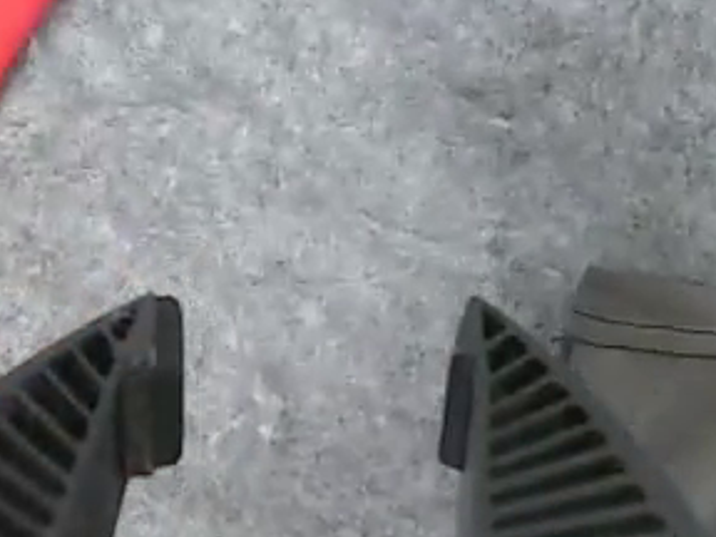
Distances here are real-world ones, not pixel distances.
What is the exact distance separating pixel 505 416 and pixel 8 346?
180 mm

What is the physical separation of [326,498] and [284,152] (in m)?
0.086

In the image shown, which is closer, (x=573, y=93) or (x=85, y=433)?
(x=85, y=433)

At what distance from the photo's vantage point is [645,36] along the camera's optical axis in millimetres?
299

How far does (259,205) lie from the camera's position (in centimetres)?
27.7

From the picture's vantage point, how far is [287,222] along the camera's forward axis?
27.9 cm

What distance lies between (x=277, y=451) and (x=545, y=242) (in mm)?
87

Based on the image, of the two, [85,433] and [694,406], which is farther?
[694,406]

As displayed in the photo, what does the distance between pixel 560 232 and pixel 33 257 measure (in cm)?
13.4

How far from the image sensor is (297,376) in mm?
282

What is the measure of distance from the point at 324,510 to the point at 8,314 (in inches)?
3.60

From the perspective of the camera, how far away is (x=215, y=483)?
10.98 inches

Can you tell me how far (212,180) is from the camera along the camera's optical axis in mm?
274

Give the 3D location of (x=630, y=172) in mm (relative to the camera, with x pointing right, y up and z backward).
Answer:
(71, 25, -299)

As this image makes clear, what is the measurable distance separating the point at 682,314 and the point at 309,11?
0.118 meters

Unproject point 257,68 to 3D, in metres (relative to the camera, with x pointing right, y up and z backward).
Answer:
(-0.025, 0.050, -0.275)

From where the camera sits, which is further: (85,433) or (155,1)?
(155,1)

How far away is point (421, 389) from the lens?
0.950 feet

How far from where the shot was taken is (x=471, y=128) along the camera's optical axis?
11.37 inches

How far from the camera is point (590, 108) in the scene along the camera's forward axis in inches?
11.65

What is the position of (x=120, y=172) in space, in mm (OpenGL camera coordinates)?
(-58, 23, -269)
